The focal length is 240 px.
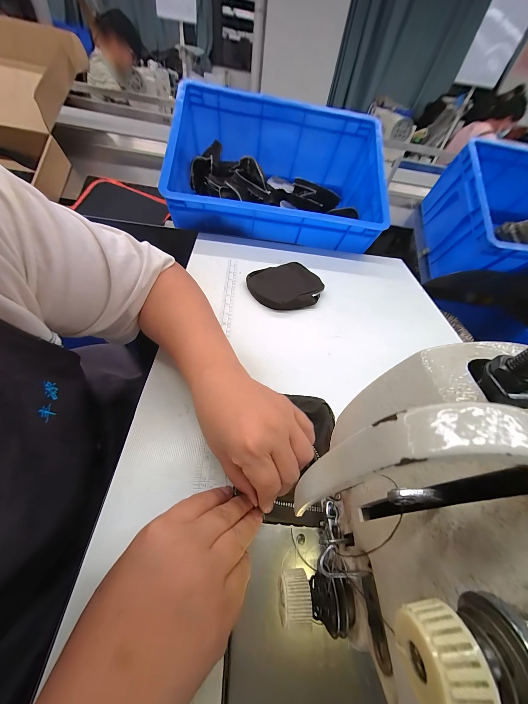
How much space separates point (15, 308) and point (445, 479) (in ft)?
0.92

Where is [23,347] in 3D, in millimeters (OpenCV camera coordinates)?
(-202, -3, 198)

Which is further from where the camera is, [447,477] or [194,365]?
[194,365]

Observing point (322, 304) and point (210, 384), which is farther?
point (322, 304)

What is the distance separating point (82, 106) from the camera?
0.77 metres

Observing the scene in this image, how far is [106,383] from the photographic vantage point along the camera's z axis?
41.2 centimetres

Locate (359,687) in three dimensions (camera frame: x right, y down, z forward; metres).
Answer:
(0.067, 0.238, 0.166)

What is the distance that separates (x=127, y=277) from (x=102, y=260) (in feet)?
0.10

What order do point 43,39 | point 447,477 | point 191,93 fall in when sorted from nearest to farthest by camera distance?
point 447,477 → point 191,93 → point 43,39

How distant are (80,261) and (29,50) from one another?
990mm

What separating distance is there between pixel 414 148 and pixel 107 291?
155.5cm

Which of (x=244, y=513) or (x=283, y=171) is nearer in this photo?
(x=244, y=513)

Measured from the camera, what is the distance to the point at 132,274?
269 mm

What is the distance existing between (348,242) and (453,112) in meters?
1.62

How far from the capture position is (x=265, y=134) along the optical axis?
2.154 ft

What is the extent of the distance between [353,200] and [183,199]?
572 millimetres

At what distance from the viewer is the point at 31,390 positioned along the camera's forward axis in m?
0.20

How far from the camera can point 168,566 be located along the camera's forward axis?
0.455ft

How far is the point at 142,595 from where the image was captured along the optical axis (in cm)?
13.0

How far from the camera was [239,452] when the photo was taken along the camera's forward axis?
184 millimetres

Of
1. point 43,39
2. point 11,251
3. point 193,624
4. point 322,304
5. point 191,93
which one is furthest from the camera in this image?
point 43,39

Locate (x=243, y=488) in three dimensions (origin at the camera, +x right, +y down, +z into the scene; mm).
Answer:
(-19, 120, 208)

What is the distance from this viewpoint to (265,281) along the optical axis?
0.45m
